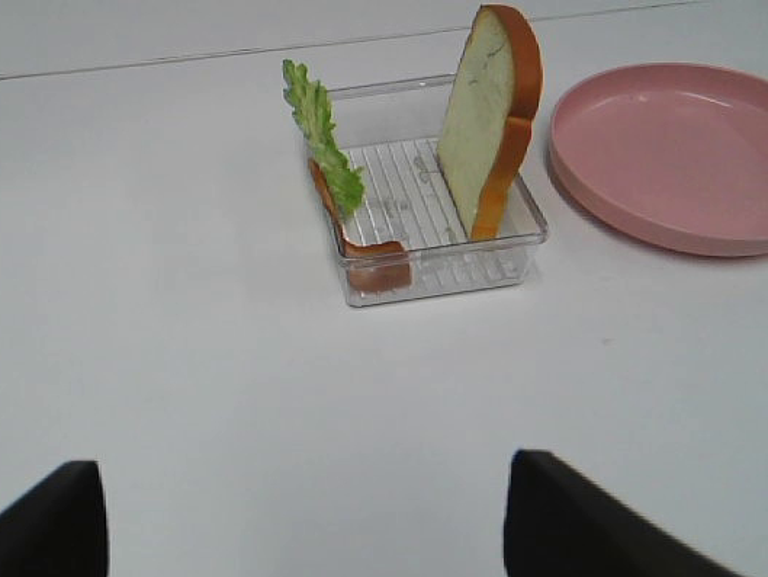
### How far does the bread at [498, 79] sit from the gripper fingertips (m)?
The Euclidean distance from the gripper fingertips to the bread at [498, 79] is 0.391 metres.

